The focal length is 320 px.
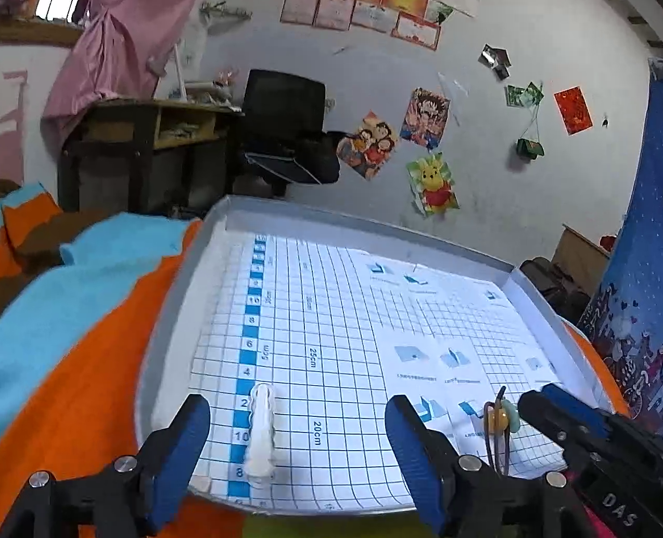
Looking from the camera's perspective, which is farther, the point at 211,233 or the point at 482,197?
the point at 482,197

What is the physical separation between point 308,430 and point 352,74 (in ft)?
6.38

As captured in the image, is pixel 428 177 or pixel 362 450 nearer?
pixel 362 450

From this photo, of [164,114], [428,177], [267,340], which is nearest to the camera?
[267,340]

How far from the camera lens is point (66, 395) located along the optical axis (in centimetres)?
13.4

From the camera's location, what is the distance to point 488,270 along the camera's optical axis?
35.9 cm

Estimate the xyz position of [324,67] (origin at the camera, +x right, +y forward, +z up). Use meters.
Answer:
(-0.007, 1.627, 1.204)

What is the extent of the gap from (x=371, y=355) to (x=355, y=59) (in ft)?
6.27

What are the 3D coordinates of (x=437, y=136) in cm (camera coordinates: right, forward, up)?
(65.4, 176.4, 81.7)

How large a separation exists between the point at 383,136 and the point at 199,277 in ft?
5.98

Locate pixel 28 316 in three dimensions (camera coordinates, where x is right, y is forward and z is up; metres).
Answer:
(-0.283, 0.198, -0.032)

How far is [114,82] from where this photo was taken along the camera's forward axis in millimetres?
762

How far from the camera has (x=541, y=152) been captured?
5.568 feet

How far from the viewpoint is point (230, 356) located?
0.17m

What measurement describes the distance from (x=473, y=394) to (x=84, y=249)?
482mm

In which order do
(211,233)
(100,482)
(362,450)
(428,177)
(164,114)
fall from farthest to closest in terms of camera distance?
(428,177) > (164,114) > (211,233) > (362,450) > (100,482)

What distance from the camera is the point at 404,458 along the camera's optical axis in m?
0.09

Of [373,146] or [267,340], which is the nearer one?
[267,340]

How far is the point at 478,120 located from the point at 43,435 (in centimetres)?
218.3

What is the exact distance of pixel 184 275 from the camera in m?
0.18

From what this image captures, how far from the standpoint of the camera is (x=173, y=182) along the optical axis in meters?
1.42

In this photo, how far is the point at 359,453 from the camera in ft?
0.47

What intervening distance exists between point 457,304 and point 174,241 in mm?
391
